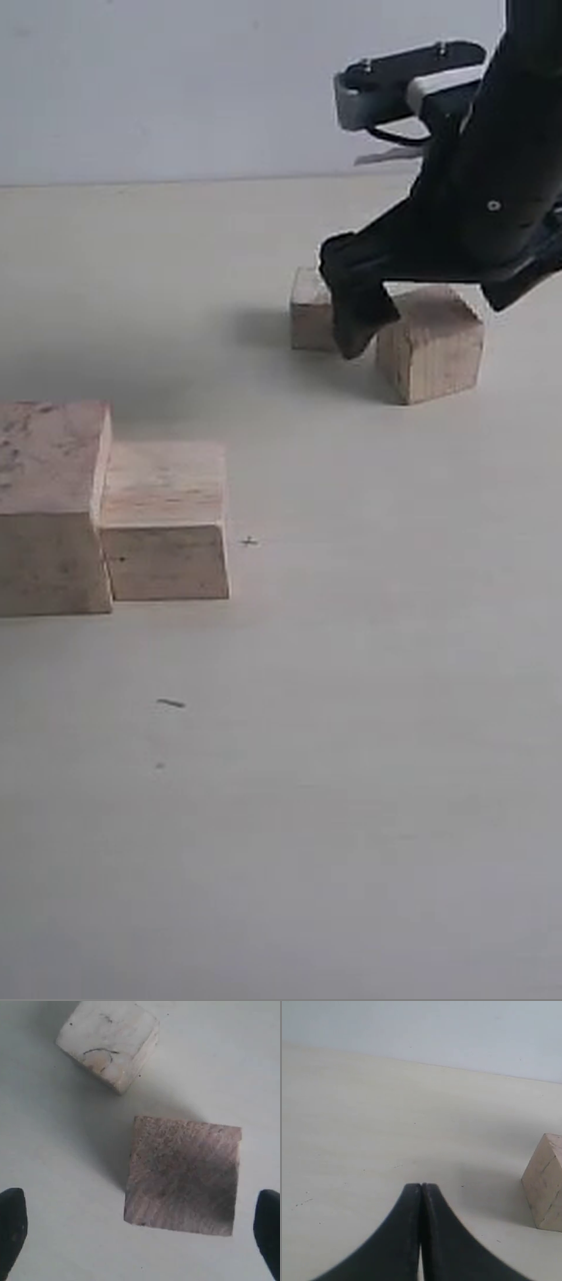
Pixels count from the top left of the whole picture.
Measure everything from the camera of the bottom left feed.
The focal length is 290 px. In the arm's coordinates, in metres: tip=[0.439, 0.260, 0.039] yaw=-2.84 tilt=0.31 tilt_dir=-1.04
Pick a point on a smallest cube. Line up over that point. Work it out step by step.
Smallest cube: pixel (109, 1042)
Where the gripper would land: (144, 1204)
Gap right in the image ~ -0.020 m
Gap up in the image ~ 0.075 m
Image right, in the arm's axes = (cos(yaw), sin(yaw)) = (cos(-2.84), sin(-2.84)) = (-0.955, -0.297)
Image up, in the arm's axes = (-sin(yaw), cos(yaw)) = (0.297, -0.955)
Move = gap right * image right + gap up * image up = -0.020 * (-0.955, -0.297) + 0.075 * (0.297, -0.955) = (0.041, -0.066) m
New position = tip + move = (0.439, 0.260) + (0.041, -0.066) = (0.480, 0.194) m
Length of the move = sqrt(0.041**2 + (-0.066)**2) = 0.078 m
Lined up already (within 0.02 m)? 0.078 >= 0.02, so no
